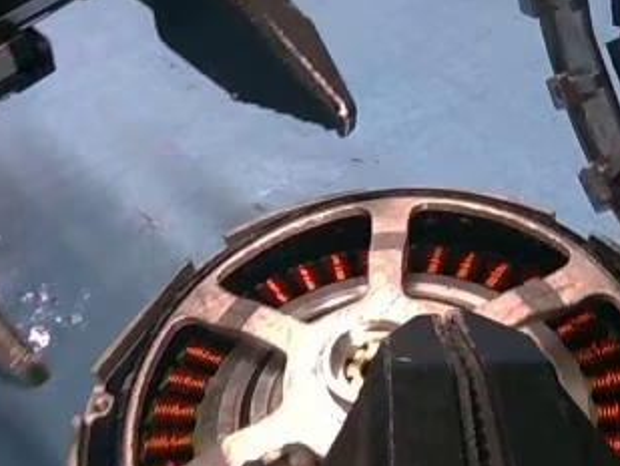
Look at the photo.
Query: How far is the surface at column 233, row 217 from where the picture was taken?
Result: 8.5 in
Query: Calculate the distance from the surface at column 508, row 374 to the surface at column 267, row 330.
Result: 2.5 in
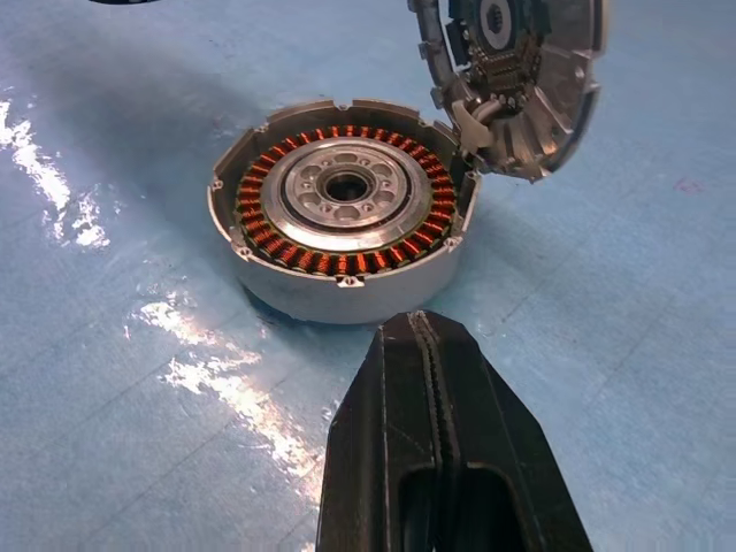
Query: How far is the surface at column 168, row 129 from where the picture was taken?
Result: 9.4 in
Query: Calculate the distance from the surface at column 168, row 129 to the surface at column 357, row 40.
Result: 5.3 in
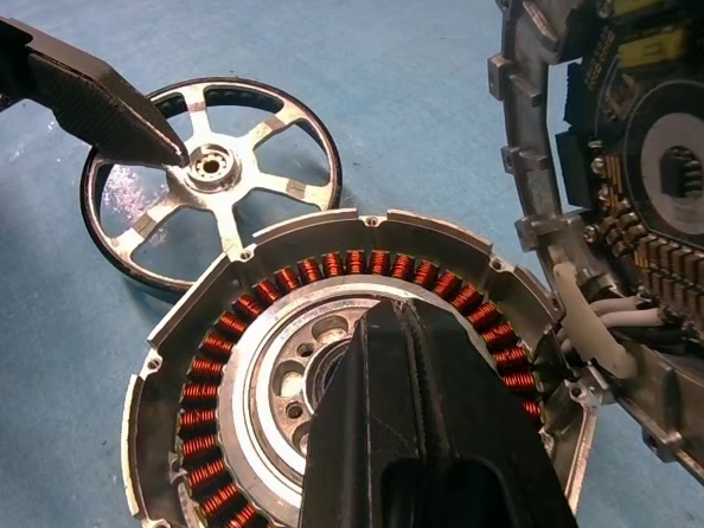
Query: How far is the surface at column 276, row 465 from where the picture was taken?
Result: 3.7 in
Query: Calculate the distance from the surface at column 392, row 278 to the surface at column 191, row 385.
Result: 2.1 in
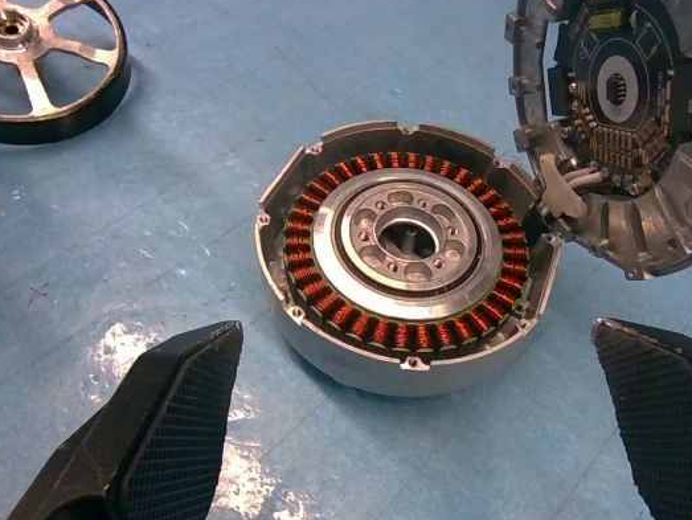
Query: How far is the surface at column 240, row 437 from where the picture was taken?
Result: 6.4 in
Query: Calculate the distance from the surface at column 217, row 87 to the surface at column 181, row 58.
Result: 1.1 in
